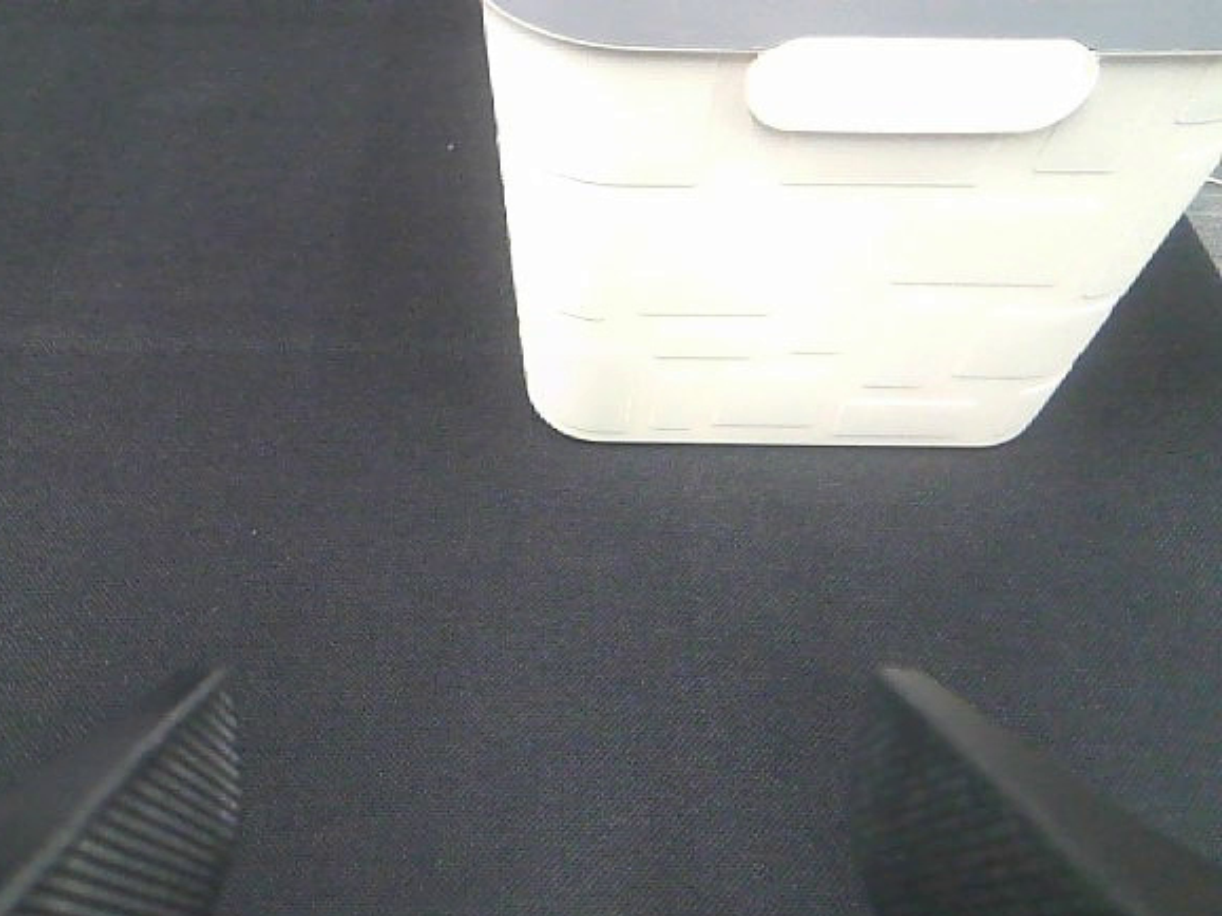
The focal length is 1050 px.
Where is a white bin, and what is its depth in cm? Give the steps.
Pixel: (777, 277)
Edge pixels: (507, 223), (1174, 223)
Size in pixels = 1174 - 507 = 667 px
True size ≈ 20.1 cm
Distance from the camera = focal length × true size / size in pixels = 1050 × 20.1 / 667 = 31.6 cm
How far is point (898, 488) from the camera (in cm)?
40.3
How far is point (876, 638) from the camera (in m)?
0.36
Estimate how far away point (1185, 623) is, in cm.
36.8
